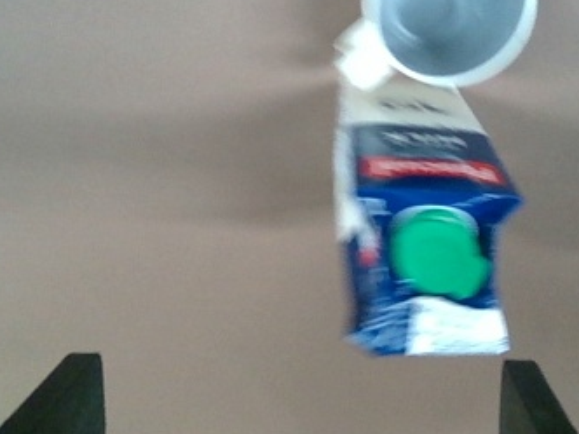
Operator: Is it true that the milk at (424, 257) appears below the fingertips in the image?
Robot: no
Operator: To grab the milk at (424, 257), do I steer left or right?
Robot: right
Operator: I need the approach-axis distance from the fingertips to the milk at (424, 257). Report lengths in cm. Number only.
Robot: 10.1
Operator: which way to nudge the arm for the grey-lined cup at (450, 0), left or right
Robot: right
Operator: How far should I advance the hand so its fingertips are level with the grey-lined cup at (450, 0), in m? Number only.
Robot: 0.271
